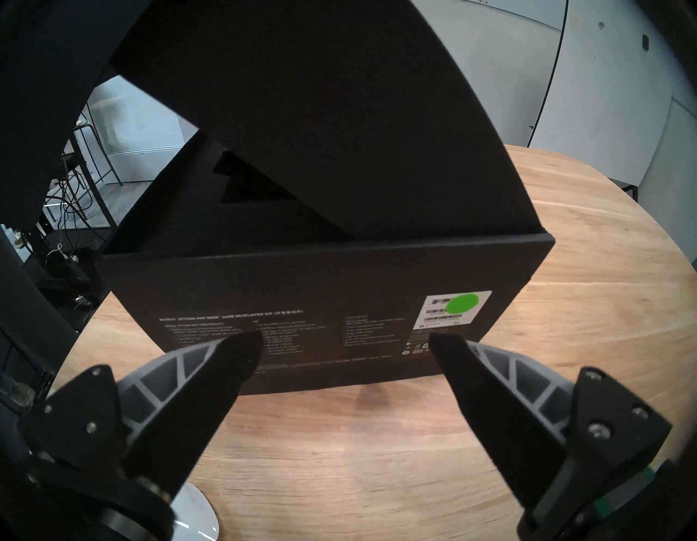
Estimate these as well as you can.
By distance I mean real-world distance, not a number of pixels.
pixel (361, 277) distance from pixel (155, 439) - 9 cm.
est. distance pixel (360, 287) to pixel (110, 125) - 267 cm.
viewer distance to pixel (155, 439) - 5 cm.
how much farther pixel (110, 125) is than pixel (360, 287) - 157 cm.
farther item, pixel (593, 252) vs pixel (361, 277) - Pixel (593, 252).
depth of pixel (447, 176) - 10 cm.
